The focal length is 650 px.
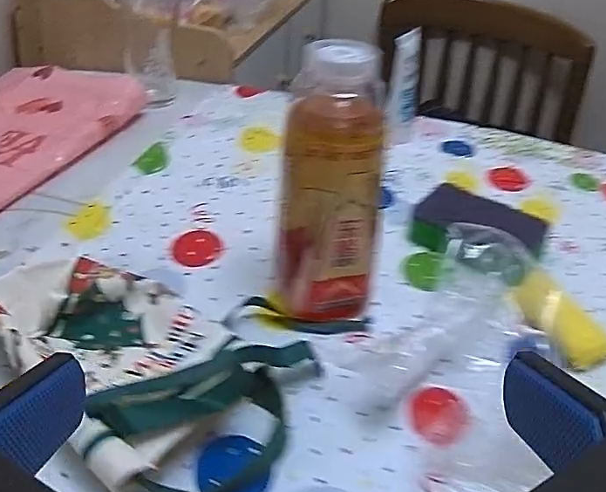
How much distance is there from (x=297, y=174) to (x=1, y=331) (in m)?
0.20

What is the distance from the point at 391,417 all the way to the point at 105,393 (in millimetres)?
168

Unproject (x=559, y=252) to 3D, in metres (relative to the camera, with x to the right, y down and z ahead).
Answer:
(0.224, 0.008, 0.542)

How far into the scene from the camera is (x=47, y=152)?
1.978ft

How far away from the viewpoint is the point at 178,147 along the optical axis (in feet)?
2.16

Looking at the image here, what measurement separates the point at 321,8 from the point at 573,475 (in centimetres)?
133.9

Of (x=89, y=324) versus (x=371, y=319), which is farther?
(x=371, y=319)

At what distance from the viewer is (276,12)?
40.60 inches

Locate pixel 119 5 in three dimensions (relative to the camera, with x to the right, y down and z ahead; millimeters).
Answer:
(-242, -313, 793)

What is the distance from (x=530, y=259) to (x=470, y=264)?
4.5 cm

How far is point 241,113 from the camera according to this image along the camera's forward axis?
2.405 feet

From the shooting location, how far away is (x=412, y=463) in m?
0.35

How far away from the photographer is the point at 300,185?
15.76 inches

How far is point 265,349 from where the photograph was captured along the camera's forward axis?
0.39m

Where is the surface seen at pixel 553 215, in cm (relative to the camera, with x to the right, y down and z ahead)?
(23.8, -2.6, 59.2)

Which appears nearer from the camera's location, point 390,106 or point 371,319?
point 371,319

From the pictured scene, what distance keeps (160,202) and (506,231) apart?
0.980 ft

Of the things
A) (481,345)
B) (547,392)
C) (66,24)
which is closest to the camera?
(547,392)

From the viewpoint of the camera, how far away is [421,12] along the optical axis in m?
1.25

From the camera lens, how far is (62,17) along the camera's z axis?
0.81 metres

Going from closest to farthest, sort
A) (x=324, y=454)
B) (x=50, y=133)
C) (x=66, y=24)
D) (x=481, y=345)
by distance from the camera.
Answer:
(x=324, y=454)
(x=481, y=345)
(x=50, y=133)
(x=66, y=24)

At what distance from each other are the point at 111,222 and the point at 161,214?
4.4 centimetres

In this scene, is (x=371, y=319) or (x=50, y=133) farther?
(x=50, y=133)
